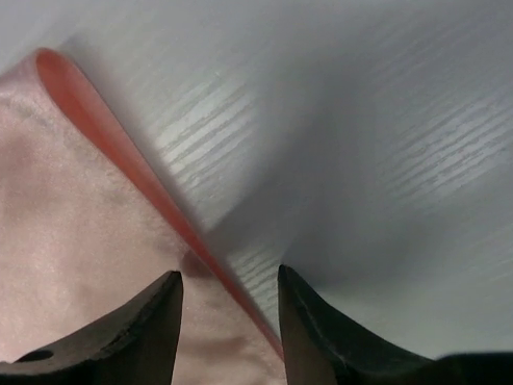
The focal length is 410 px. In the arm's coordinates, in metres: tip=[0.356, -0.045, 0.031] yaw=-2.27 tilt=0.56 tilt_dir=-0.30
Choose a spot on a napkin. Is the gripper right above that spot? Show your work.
Napkin: at (35, 244)
Spot straight below the gripper: (234, 271)
Gap right in the image ~ -0.086 m
Gap up in the image ~ 0.004 m
Image right, in the arm's axes = (cos(yaw), sin(yaw)) = (cos(-2.27), sin(-2.27)) = (-0.644, -0.765)
Image up, in the arm's axes = (-sin(yaw), cos(yaw)) = (0.765, -0.644)
Move = gap right * image right + gap up * image up = -0.086 * (-0.644, -0.765) + 0.004 * (0.765, -0.644) = (0.058, 0.063) m
Goal = tip + move = (0.356, -0.045) + (0.058, 0.063) = (0.414, 0.018) m
Length of the move = sqrt(0.058**2 + 0.063**2) = 0.086 m
Lined up (within 0.02 m)? 0.086 >= 0.02, so no
